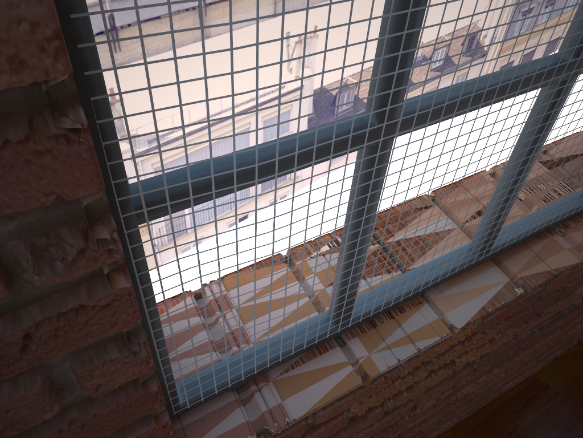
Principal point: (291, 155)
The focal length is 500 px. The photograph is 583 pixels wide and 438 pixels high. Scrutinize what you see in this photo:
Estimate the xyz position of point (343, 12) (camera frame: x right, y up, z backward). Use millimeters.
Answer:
(584, 1607, -5616)

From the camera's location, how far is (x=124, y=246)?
1.44 feet

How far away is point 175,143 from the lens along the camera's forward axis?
5.10m

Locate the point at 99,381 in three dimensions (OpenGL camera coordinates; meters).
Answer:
(-0.15, -0.18, -0.40)

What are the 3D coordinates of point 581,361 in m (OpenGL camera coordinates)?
(0.88, -0.62, -1.52)

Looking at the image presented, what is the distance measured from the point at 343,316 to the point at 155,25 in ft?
12.9

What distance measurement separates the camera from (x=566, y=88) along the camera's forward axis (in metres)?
0.67

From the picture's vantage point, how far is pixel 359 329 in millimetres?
807

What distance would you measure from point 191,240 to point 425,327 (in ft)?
18.4

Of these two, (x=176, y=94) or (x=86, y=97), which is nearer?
(x=86, y=97)

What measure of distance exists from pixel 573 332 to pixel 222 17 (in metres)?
3.92

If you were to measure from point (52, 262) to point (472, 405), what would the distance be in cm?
133

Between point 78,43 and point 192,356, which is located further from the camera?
point 192,356

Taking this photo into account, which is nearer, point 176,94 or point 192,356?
point 192,356

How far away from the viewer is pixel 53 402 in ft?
1.32

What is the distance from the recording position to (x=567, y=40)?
634 mm

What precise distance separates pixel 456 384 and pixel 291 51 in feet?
15.2

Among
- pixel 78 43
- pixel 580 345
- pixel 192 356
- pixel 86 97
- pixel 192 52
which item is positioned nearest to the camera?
pixel 78 43

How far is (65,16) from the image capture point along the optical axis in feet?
0.97

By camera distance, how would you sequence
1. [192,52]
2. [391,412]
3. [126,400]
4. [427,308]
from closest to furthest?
[126,400] < [427,308] < [391,412] < [192,52]

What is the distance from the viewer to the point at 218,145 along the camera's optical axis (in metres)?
5.53

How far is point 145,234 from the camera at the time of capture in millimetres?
5574

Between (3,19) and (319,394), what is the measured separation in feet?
2.22
